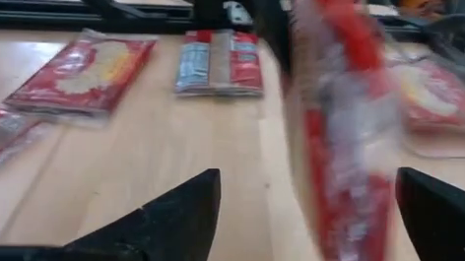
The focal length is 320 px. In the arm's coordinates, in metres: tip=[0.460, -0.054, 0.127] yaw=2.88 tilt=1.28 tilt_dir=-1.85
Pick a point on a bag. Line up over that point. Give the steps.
Bag: pixel (343, 134)
Spot straight below the gripper: (307, 179)
Offset right in the image: about 0.011 m
Offset up in the image: about 0.007 m
Image right, in the arm's axes = (cos(yaw), sin(yaw)) = (cos(2.88), sin(2.88)) = (-0.966, 0.259)
Image up, in the arm's axes = (-sin(yaw), cos(yaw)) = (-0.259, -0.966)
Move = offset right * image right + offset up * image up = 0.011 * (-0.966, 0.259) + 0.007 * (-0.259, -0.966) = (-0.012, -0.004) m
Target = tip + move = (0.460, -0.054) + (-0.012, -0.004) = (0.448, -0.058) m
Length of the move = sqrt((-0.012)^2 + (-0.004)^2) = 0.013 m
Lined up before the move (within 0.02 m)? 0.013 < 0.02, so yes
